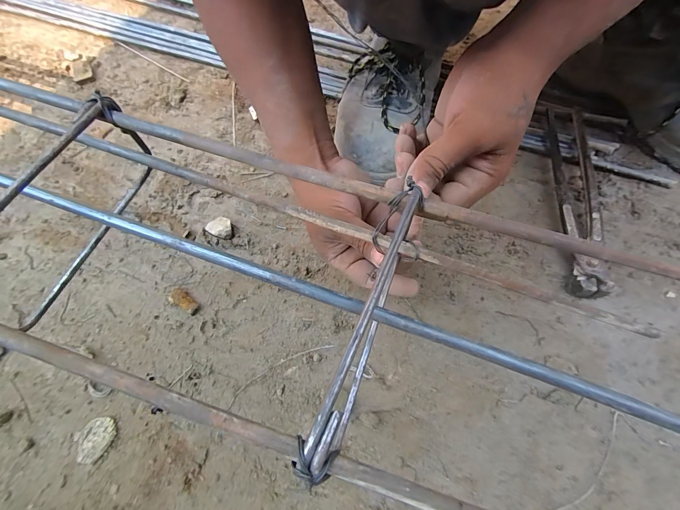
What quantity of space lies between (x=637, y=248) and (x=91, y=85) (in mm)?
728

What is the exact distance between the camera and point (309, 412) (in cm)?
28.0

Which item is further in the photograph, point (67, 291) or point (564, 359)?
point (67, 291)

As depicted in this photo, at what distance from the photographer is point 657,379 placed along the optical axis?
29.1cm

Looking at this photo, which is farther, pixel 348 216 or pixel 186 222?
pixel 186 222

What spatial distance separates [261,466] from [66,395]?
0.18 metres

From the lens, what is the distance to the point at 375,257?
0.769 ft

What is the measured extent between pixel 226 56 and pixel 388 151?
17.2cm

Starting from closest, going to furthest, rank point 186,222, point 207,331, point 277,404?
point 277,404
point 207,331
point 186,222

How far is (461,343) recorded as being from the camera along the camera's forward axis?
16.4 centimetres

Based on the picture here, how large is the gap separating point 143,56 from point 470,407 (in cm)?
64.9

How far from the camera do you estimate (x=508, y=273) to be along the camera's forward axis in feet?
1.12

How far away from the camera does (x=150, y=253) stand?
0.35 m

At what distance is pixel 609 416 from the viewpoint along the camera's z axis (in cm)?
27.6

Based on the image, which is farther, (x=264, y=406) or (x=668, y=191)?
(x=668, y=191)

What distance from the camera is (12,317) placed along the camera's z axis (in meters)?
0.32

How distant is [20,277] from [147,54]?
1.243 feet

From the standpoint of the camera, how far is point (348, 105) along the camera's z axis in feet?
1.25

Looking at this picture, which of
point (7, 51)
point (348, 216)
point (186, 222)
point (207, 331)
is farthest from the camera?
point (7, 51)

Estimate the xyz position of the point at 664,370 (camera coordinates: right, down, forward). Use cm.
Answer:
(29.4, 10.5, 29.4)

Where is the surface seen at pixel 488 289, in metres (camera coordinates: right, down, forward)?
(0.150, 0.034, 0.328)

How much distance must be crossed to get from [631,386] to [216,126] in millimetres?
535

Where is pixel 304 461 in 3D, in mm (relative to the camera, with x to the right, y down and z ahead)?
(-13, 76, 120)
